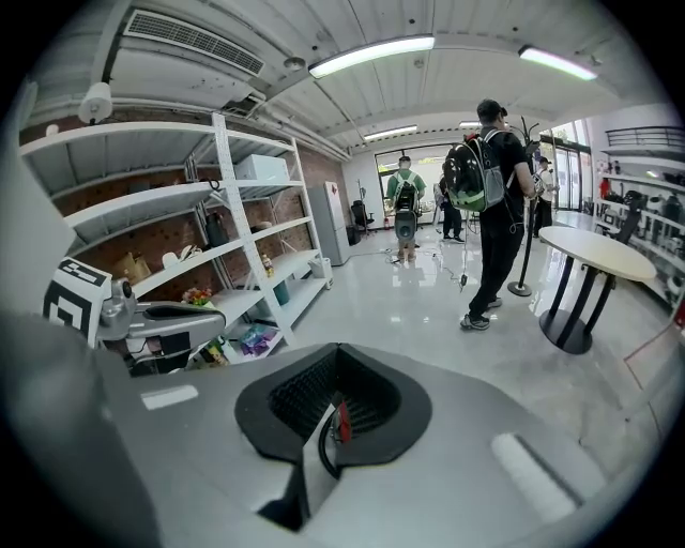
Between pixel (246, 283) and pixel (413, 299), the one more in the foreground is pixel (246, 283).
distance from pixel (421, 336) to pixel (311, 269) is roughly 162 centimetres
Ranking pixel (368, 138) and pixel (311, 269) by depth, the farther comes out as pixel (368, 138).
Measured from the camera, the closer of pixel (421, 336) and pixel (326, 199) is pixel (421, 336).
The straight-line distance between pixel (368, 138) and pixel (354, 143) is 157 centimetres.
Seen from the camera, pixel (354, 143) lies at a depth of 429 centimetres.
